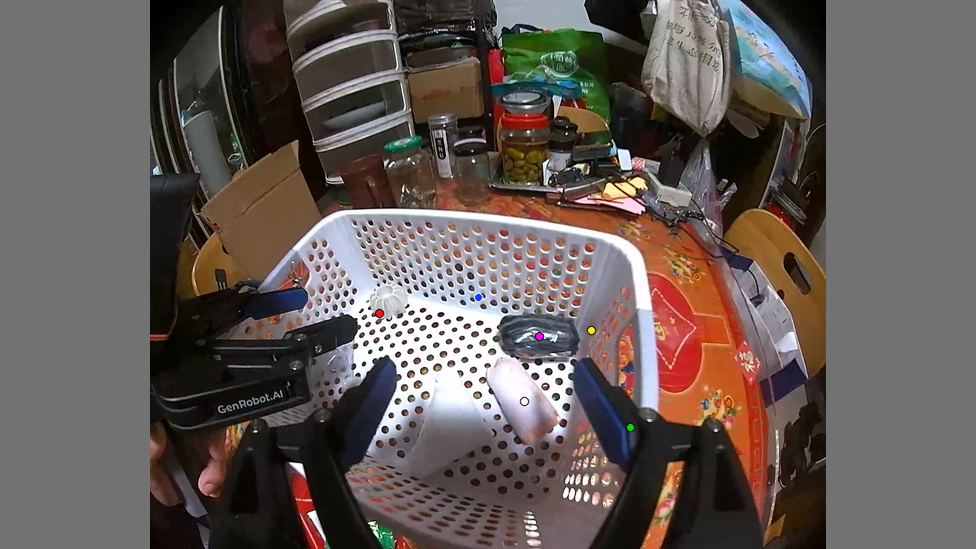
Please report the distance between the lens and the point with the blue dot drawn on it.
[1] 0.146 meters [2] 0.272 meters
2
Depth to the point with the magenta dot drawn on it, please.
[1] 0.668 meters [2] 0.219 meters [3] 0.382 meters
2
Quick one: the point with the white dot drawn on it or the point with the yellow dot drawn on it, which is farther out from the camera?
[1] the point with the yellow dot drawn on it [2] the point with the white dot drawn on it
1
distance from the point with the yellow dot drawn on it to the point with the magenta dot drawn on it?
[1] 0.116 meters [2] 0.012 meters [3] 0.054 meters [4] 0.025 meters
3
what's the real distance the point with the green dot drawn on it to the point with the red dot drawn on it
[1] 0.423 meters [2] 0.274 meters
2
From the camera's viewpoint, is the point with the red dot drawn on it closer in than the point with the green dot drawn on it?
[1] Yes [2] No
2
